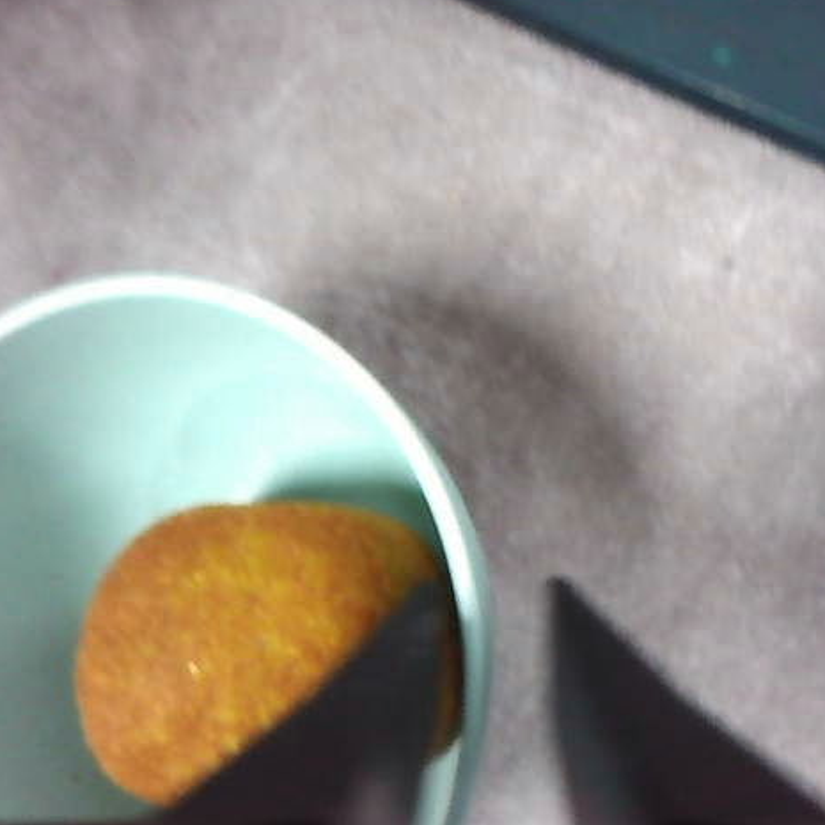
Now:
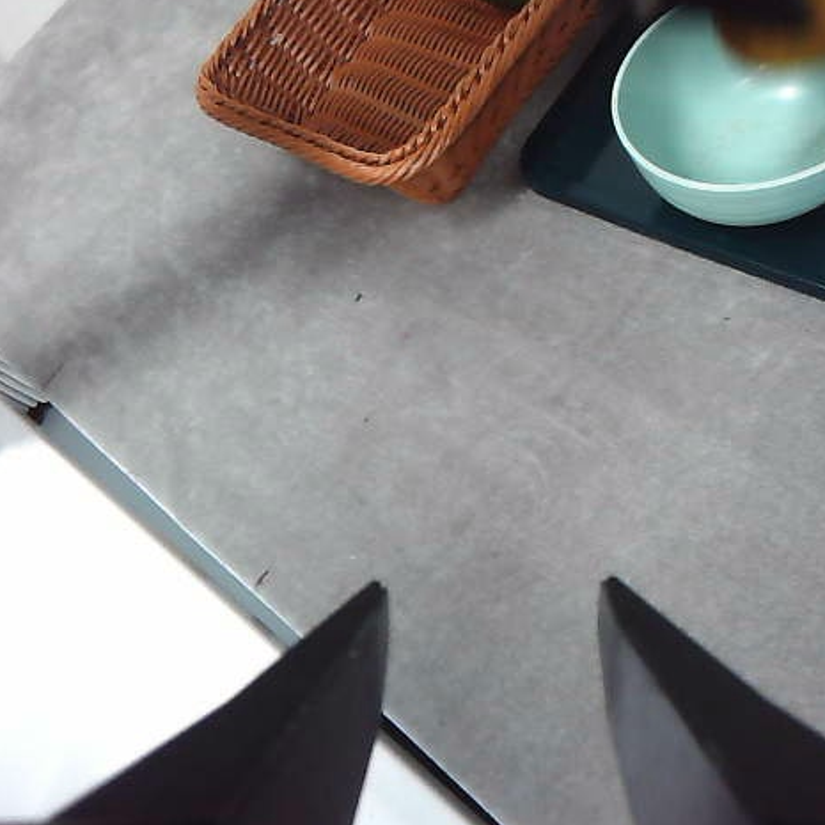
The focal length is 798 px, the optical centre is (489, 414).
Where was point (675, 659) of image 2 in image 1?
on the gripper
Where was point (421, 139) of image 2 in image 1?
out of view
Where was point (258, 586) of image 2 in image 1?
out of view
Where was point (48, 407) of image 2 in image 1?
out of view
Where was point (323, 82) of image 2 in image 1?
out of view
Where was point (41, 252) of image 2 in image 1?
out of view
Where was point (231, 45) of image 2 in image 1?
out of view
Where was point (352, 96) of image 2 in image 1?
out of view
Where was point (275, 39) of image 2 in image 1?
out of view
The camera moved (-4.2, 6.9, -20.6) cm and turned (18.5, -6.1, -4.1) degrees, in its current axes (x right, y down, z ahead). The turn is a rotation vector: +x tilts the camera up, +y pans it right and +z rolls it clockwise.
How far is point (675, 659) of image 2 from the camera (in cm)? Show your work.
Match in image 1: it moves with the camera, so can't triangulate
Depth ≈ 9.4 cm
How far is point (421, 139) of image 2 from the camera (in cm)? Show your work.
Match in image 1: out of view, so can't triangulate
Depth ≈ 38.3 cm
